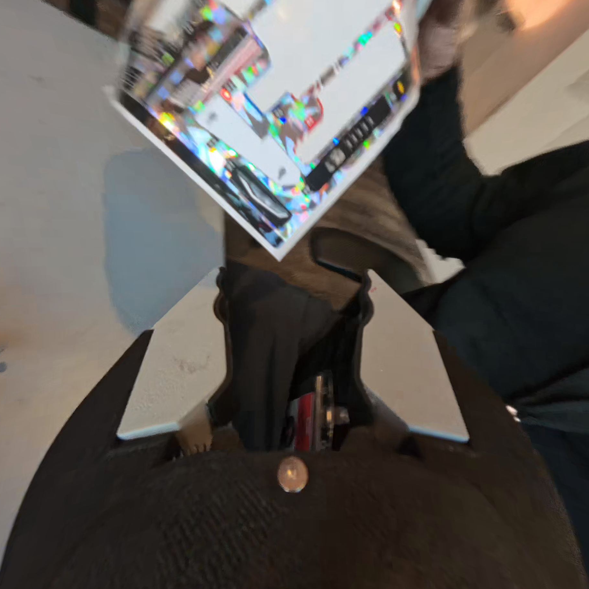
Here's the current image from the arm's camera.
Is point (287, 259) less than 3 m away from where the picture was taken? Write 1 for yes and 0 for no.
1
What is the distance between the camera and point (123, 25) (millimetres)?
roughly 1375 mm
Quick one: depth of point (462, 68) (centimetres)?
roughly 475.9 cm
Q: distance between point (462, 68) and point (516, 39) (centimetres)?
roughly 76.7 cm
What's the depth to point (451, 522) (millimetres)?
roughly 44 mm
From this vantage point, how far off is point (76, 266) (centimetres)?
roughly 15.3 cm
